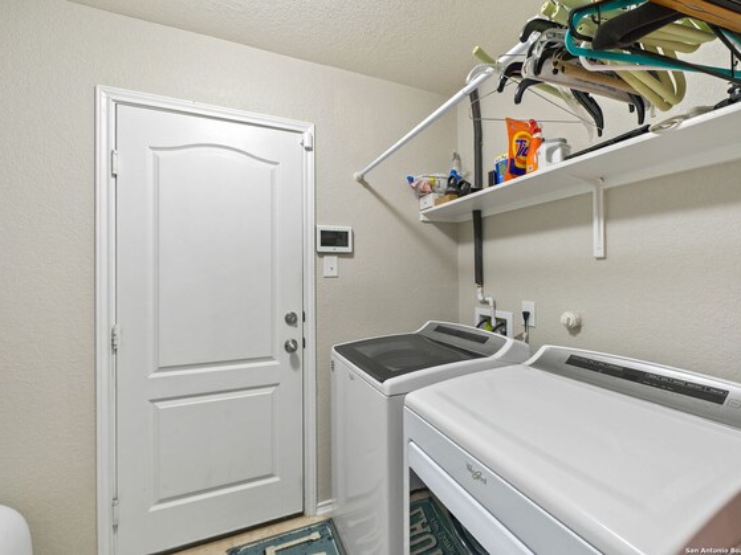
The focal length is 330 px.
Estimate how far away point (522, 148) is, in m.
1.52
